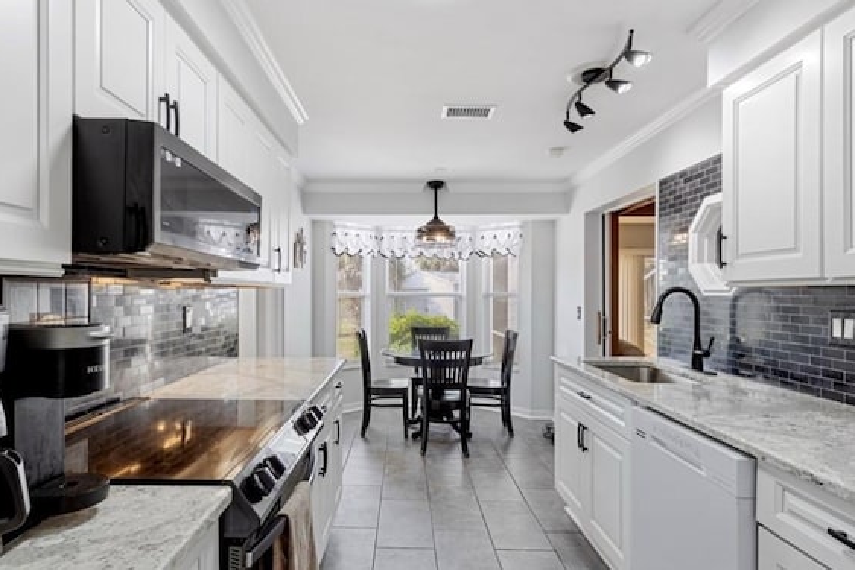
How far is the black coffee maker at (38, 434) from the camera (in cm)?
102.8
